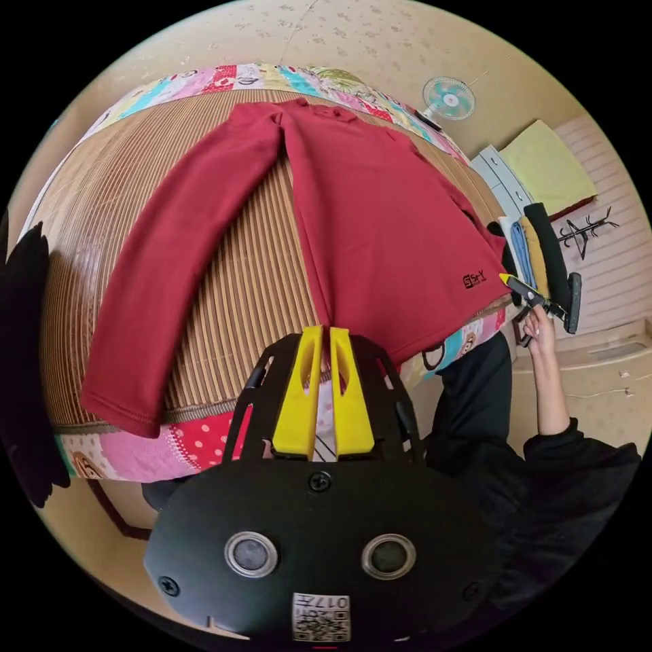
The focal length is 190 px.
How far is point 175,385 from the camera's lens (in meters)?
0.169

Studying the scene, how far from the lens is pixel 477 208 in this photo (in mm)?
593

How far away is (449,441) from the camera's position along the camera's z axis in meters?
0.418

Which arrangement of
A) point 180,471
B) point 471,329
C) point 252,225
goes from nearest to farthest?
point 180,471, point 252,225, point 471,329

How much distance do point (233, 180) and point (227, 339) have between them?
0.225 metres

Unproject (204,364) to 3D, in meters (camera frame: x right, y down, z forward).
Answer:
(-0.137, 0.034, 0.183)

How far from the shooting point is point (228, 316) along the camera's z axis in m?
0.201

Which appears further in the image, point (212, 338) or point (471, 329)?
point (471, 329)

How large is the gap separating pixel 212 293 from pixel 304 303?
4.45 inches

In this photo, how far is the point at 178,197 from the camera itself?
0.542ft

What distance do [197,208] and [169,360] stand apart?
0.188m

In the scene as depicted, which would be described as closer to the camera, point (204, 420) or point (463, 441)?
point (204, 420)

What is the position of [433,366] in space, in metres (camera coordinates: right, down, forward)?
(0.195, 0.062, 0.322)

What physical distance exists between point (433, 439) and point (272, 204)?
681mm

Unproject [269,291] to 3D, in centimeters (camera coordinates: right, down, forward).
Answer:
(-7.2, -5.0, 22.2)

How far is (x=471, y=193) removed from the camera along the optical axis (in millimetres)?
616

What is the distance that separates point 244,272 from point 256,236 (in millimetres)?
58

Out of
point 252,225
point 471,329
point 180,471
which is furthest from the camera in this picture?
point 471,329

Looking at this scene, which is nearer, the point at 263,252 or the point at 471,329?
the point at 263,252

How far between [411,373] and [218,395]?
28.5cm

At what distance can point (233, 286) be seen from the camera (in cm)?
20.8

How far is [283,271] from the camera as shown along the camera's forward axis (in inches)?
9.12

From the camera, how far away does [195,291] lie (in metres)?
0.185
